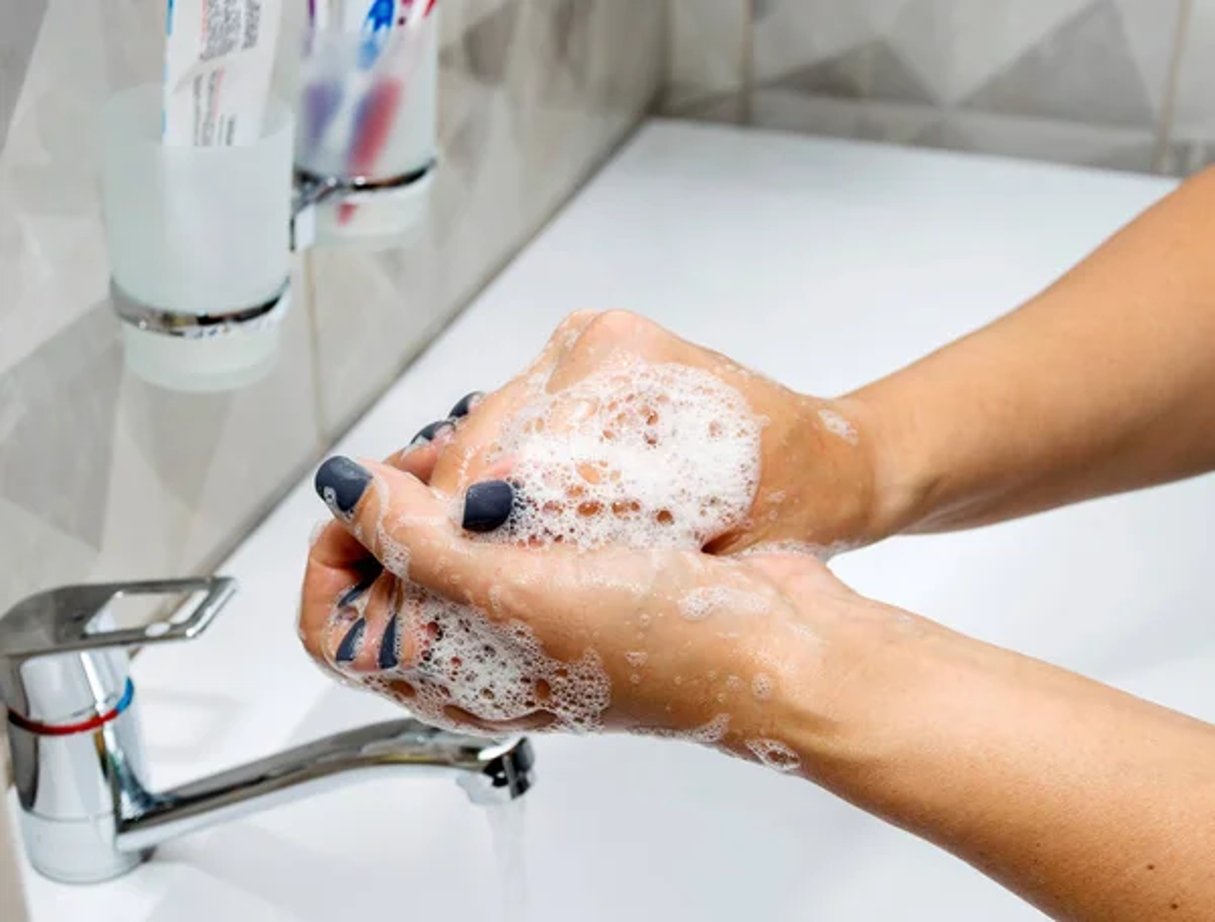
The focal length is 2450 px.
Question: Between the faucet spout near (x=325, y=773) and the spot at (x=272, y=568), which is further from where the shot was taken?
1) the spot at (x=272, y=568) 2) the faucet spout near (x=325, y=773)
Answer: 1) the spot at (x=272, y=568)

Question: From the camera, how far is the toothbrush holder near (x=195, y=244)?
1) 352 millimetres 2) 763 millimetres 3) 1655 millimetres 4) 162 millimetres
Answer: 2) 763 millimetres

Question: What's the z-distance of the spot at (x=179, y=313) from the camera?
1) 236 millimetres 2) 428 millimetres 3) 778 millimetres 4) 1414 millimetres
Answer: 3) 778 millimetres

